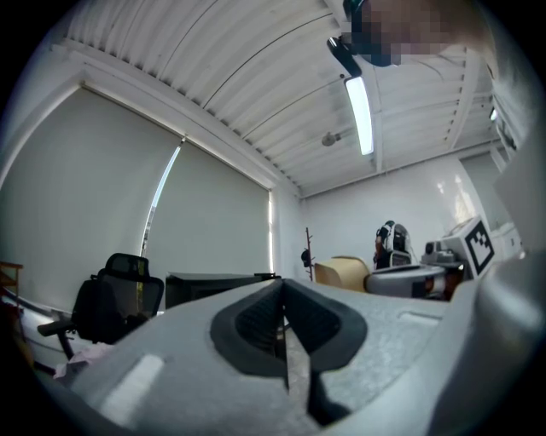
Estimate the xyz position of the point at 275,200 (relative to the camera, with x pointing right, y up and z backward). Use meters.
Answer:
(-0.025, 0.316, -2.338)

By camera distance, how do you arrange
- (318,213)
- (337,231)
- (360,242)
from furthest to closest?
(318,213) > (337,231) > (360,242)

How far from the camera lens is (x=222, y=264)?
1380 millimetres

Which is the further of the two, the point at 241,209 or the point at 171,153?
the point at 241,209

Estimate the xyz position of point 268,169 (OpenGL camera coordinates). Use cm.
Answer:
(-15.4, 83.3, -210.7)

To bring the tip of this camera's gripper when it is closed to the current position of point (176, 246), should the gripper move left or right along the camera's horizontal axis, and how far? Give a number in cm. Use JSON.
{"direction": "left", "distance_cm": 96.9}

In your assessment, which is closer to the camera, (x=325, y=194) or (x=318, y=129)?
(x=318, y=129)

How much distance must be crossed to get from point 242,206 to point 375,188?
258.4 centimetres

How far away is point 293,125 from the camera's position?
5.055 ft

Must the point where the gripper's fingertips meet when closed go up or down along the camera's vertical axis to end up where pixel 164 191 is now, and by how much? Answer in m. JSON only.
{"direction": "up", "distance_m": 0.317}

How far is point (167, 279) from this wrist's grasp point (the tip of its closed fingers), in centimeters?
60.5

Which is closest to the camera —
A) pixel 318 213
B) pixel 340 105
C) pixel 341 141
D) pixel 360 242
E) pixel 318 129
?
pixel 340 105

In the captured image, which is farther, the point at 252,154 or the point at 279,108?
the point at 252,154

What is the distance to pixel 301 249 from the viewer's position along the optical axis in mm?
2569

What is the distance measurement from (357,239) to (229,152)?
104.57 inches

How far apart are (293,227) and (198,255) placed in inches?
68.37

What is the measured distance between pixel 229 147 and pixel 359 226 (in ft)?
8.62

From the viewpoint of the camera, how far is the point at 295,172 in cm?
248.0

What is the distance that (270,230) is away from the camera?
7.283 feet

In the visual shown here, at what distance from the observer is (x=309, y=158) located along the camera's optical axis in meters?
2.14

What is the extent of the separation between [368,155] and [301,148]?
132.5 cm

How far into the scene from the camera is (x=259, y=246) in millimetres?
1945

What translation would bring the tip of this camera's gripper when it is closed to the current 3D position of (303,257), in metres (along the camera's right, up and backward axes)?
(0.417, -0.604, -1.928)

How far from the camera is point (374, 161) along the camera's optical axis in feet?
6.87

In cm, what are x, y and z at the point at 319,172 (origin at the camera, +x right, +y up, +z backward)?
(86.5, 93.5, -249.6)

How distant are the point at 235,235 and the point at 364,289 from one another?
1.64 meters

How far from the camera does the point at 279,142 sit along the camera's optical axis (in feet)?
5.94
